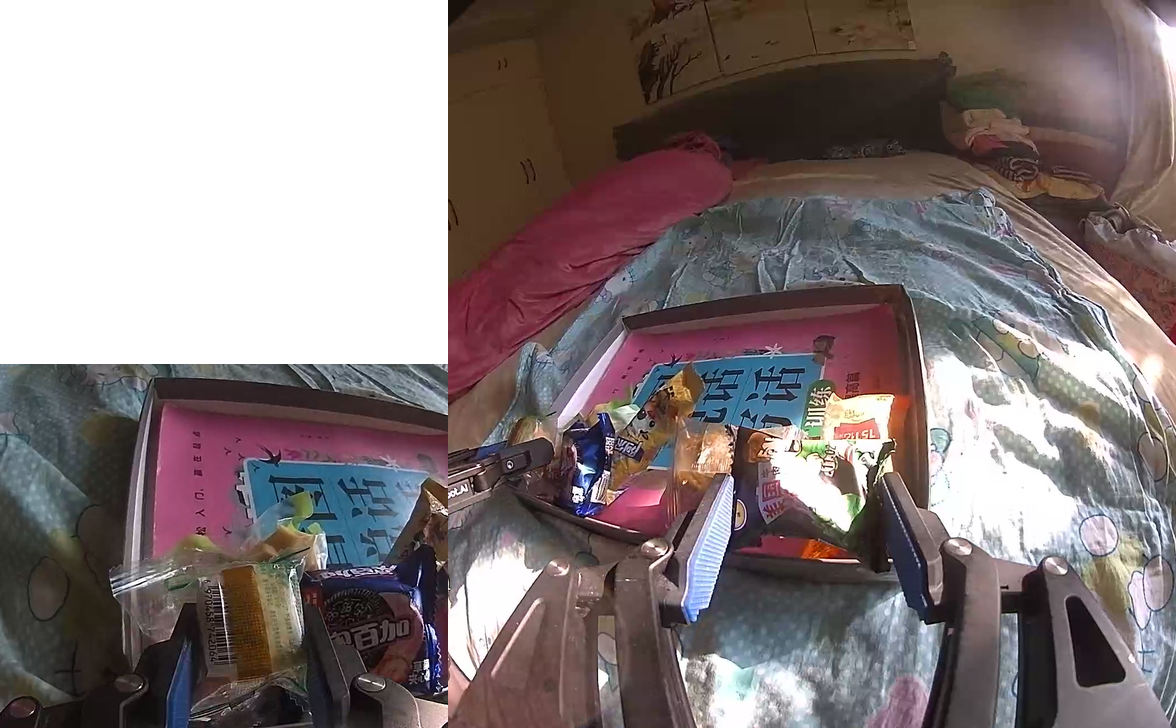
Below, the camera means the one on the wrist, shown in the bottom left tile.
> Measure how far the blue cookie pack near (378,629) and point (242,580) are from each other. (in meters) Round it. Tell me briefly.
Best guess: 0.06 m.
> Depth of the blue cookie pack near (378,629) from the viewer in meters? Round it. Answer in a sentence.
That's 0.13 m.
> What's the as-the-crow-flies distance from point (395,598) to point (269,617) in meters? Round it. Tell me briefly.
Around 0.06 m.
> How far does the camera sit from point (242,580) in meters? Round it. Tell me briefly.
0.10 m, roughly.
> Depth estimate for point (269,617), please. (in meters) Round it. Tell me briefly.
Somewhere near 0.10 m.
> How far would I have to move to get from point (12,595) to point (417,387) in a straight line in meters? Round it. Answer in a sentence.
My estimate is 0.50 m.
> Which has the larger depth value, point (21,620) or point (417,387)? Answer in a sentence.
That's point (417,387).
